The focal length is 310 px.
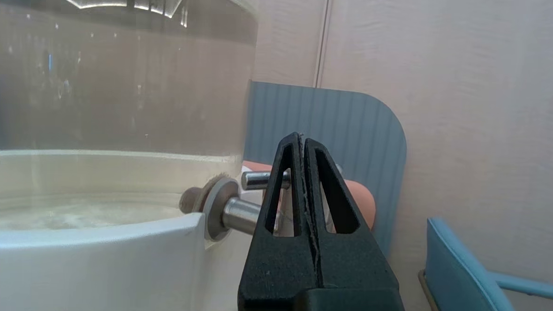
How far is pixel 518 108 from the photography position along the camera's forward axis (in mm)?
956

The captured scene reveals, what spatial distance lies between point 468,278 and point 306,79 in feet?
2.49

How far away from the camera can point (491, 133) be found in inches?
38.73

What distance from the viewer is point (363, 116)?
3.449 ft

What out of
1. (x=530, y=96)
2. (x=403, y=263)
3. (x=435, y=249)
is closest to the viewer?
(x=435, y=249)

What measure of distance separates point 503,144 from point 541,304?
0.53m

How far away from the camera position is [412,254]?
110.0 cm

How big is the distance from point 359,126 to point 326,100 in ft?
0.48

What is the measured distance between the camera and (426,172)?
1047 mm

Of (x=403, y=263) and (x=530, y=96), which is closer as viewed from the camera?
(x=530, y=96)

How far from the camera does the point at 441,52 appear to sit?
3.213ft

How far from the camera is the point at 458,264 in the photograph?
642 millimetres

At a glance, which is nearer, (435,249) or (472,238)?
(435,249)

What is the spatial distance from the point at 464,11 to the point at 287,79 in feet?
1.93

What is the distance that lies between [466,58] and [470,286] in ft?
2.32

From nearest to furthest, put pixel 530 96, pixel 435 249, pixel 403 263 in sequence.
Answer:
pixel 435 249, pixel 530 96, pixel 403 263

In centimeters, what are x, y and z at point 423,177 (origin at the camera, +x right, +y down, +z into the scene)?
(50.5, 7.4, 105.1)

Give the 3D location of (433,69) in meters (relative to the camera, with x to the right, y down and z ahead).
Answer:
(0.508, -0.278, 0.992)

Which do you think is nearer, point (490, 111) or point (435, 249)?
point (435, 249)

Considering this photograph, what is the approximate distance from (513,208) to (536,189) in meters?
0.09

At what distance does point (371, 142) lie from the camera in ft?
3.47

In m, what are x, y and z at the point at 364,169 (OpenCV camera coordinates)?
(0.308, 0.048, 1.077)

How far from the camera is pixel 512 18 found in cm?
92.3
